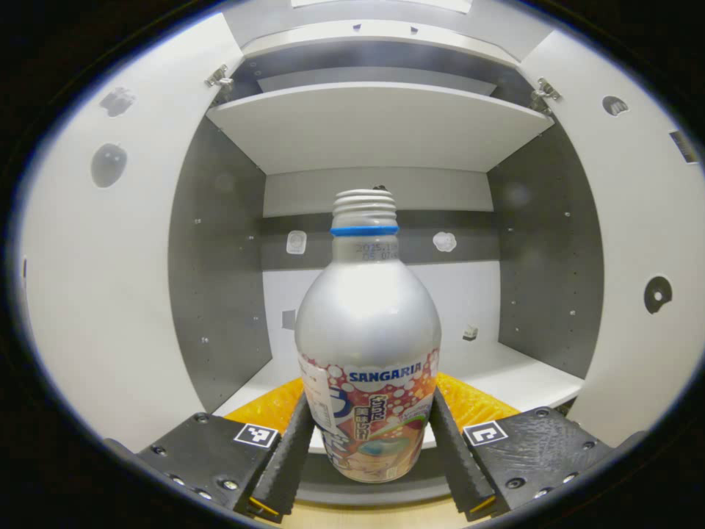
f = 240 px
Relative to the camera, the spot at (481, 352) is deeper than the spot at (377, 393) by 29.7 centimeters.
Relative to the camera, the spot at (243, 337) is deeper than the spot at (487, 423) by 25.5 centimeters.
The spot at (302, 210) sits 41.3 centimeters from the camera.
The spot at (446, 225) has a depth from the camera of 40.9 centimeters.
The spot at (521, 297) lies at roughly 33.5 centimeters from the camera.
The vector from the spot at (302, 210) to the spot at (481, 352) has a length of 45.1 centimeters.
